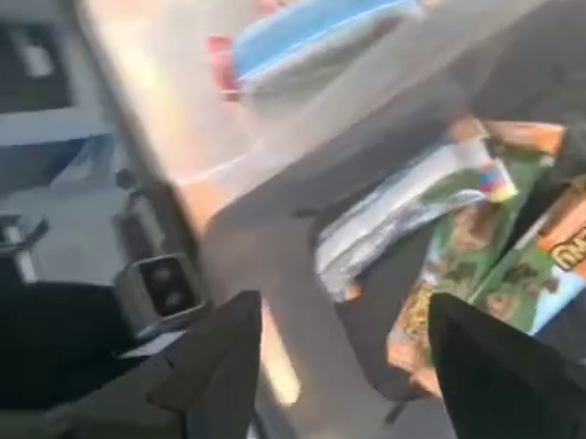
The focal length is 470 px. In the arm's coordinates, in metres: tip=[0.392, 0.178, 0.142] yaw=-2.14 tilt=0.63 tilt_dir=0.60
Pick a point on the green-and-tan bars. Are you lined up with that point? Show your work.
Green-and-tan bars: at (523, 264)
Spot straight below the gripper: (480, 245)
Gap right in the picture: about 0.018 m
Gap up in the picture: about -0.005 m
Picture right, in the arm's axes = (cos(yaw), sin(yaw)) = (cos(-2.14), sin(-2.14)) = (-0.539, -0.842)
Picture up, in the arm's axes = (-sin(yaw), cos(yaw)) = (0.842, -0.539)
Move = gap right * picture right + gap up * picture up = 0.018 * (-0.539, -0.842) + (-0.005) * (0.842, -0.539) = (-0.014, -0.012) m
New position = tip + move = (0.392, 0.178) + (-0.014, -0.012) = (0.378, 0.166) m
Distance to move = sqrt((-0.014)^2 + (-0.012)^2) = 0.018 m
Lined up (within 0.02 m)? 0.018 < 0.02, so yes
